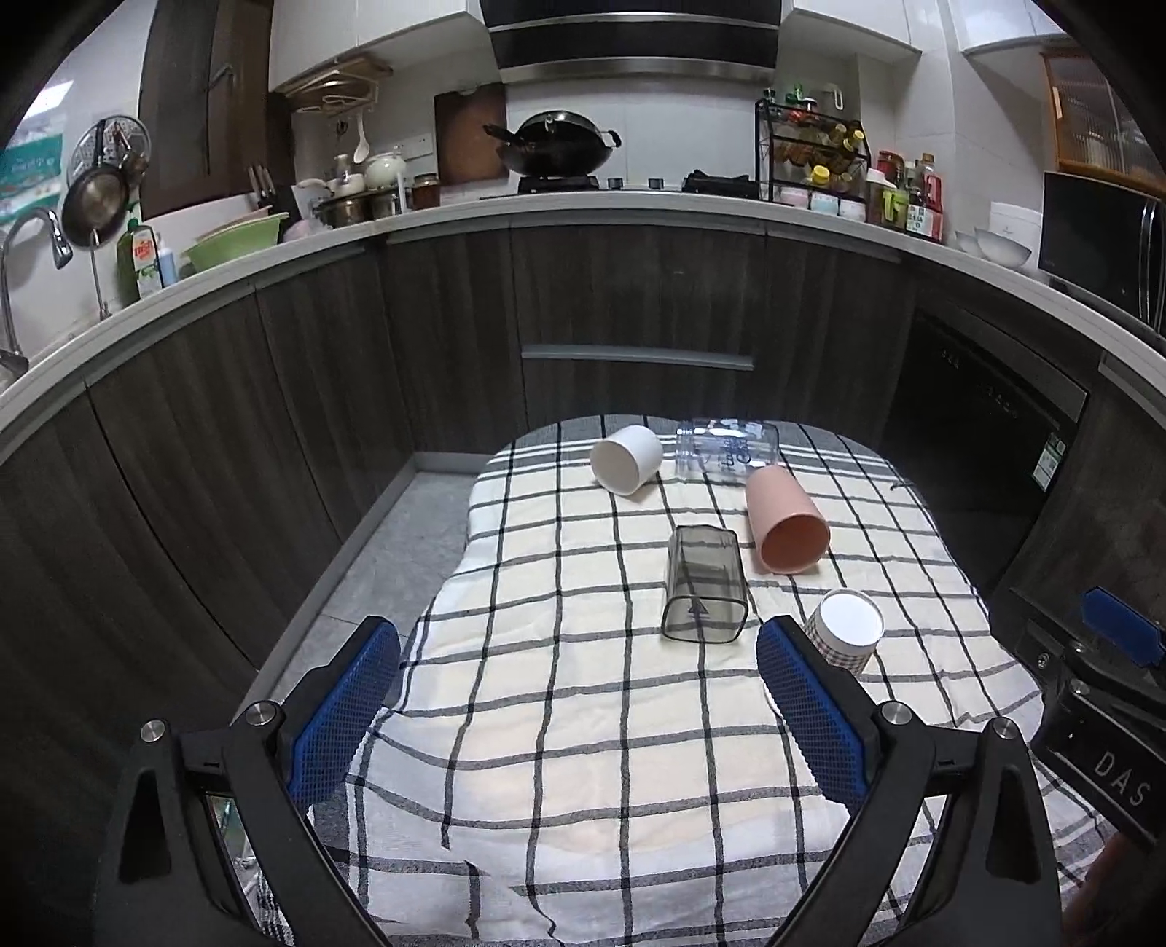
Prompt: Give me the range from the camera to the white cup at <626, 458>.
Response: Close to 19.1in.

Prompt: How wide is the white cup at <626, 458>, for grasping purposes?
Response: The white cup at <626, 458>: about 3.4in.

